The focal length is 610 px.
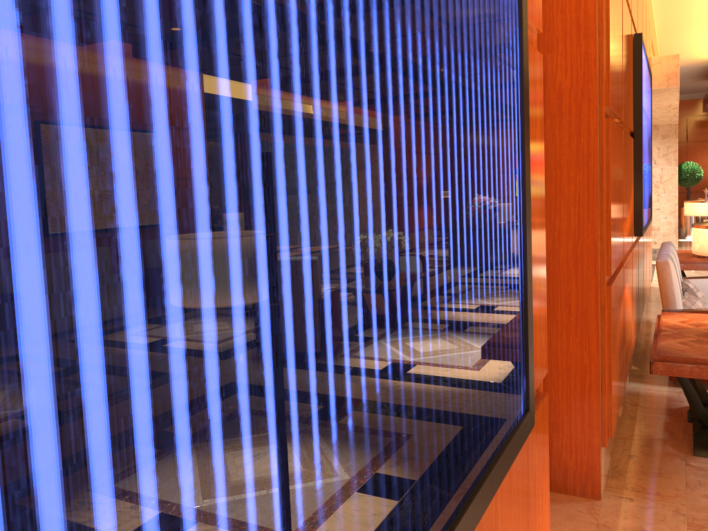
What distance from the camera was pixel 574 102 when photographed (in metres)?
2.86

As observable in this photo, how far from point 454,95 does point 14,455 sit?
1.88 feet

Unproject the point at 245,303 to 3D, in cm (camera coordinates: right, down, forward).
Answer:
(-6, 4, 36)

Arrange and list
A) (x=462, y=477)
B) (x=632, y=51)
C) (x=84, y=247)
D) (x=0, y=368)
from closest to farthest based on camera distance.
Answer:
(x=0, y=368) → (x=84, y=247) → (x=462, y=477) → (x=632, y=51)

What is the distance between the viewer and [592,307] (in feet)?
9.55

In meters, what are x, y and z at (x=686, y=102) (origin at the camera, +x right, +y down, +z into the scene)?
(10.52, -4.37, 19.35)

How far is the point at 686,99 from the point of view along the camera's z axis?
19.4 metres

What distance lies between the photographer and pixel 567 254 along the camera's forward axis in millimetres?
2941

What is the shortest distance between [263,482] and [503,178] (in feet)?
2.06

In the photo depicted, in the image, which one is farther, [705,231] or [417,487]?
[705,231]

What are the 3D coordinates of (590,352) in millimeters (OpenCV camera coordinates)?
(1130, 533, 2933)

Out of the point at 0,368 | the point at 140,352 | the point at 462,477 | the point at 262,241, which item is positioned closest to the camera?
the point at 0,368

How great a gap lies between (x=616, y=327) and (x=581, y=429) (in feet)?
1.85

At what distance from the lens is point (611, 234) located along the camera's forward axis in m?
2.93

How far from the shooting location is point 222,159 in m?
0.34

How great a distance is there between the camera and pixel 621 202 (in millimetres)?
3439

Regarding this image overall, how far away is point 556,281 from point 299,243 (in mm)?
2773

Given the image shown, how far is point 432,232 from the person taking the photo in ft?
2.06

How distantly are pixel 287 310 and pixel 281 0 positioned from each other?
0.65 feet

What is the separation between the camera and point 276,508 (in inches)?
15.1

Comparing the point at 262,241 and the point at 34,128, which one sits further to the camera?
the point at 262,241

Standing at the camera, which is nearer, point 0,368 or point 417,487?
point 0,368

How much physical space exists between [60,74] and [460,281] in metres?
0.53
